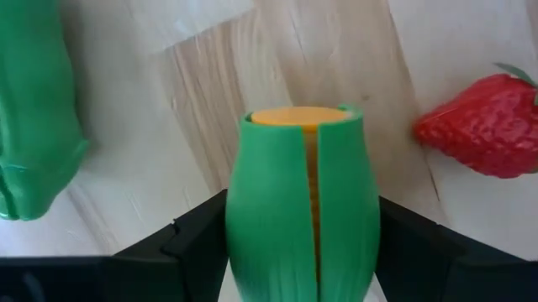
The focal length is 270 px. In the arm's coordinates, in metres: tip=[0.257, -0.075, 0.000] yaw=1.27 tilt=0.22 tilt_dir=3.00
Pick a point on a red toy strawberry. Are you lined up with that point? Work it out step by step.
Red toy strawberry: at (481, 128)
Going straight down, the gripper lands at: (296, 201)
Offset right in the image ≈ 0.057 m
Offset up in the image ≈ 0.030 m
Image right, in the arm's axes = (cos(yaw), sin(yaw)) = (cos(1.27), sin(1.27)) = (0.296, 0.955)
Image up, in the arm's axes = (-sin(yaw), cos(yaw)) = (-0.955, 0.296)
Move = offset right × image right + offset up × image up = 0.057 × (0.296, 0.955) + 0.030 × (-0.955, 0.296) = (-0.012, 0.063) m
Goal = tip + move = (0.257, -0.075) + (-0.012, 0.063) = (0.245, -0.012) m
Length of the move = √((-0.012)² + 0.063²) = 0.064 m
Lined up (within 0.02 m)? 0.064 ≥ 0.02, so no
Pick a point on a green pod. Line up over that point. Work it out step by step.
Green pod: at (270, 230)
Going straight down, the gripper lands at: (296, 201)
Offset right in the image ≈ -0.010 m
Offset up in the image ≈ 0.004 m
Image right, in the arm's axes = (cos(yaw), sin(yaw)) = (cos(1.27), sin(1.27)) = (0.296, 0.955)
Image up, in the arm's axes = (-sin(yaw), cos(yaw)) = (-0.955, 0.296)
Move = offset right × image right + offset up × image up = -0.010 × (0.296, 0.955) + 0.004 × (-0.955, 0.296) = (-0.007, -0.008) m
Goal = tip + move = (0.257, -0.075) + (-0.007, -0.008) = (0.250, -0.083) m
Length of the move = √((-0.007)² + (-0.008)²) = 0.011 m
Lined up before moving (within 0.02 m)? 0.011 < 0.02, so yes
